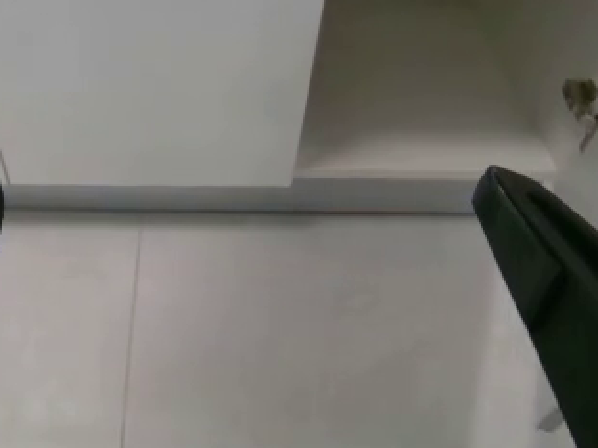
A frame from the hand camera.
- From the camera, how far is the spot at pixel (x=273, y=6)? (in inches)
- 26.0 in
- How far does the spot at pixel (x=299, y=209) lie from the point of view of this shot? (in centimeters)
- 95.9 cm
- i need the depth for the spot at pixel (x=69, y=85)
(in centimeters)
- 69.9 cm
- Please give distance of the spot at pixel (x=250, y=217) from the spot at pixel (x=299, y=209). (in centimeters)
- 7.6 cm
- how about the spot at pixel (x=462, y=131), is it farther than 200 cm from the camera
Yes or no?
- no
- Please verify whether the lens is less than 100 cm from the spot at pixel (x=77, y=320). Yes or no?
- yes
